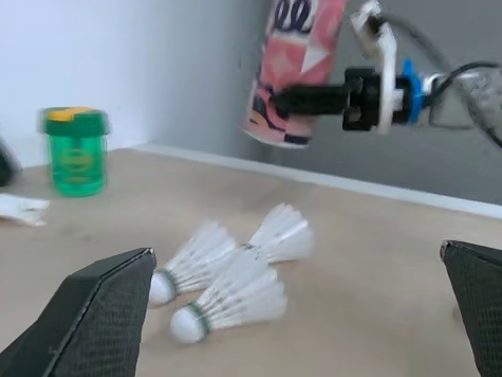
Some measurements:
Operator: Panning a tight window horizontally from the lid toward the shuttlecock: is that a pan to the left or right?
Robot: right
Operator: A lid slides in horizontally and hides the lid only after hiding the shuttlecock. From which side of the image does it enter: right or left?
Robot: right
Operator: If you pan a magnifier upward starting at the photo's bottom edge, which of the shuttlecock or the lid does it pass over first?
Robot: the shuttlecock
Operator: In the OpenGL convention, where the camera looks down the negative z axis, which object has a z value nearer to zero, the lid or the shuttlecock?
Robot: the shuttlecock
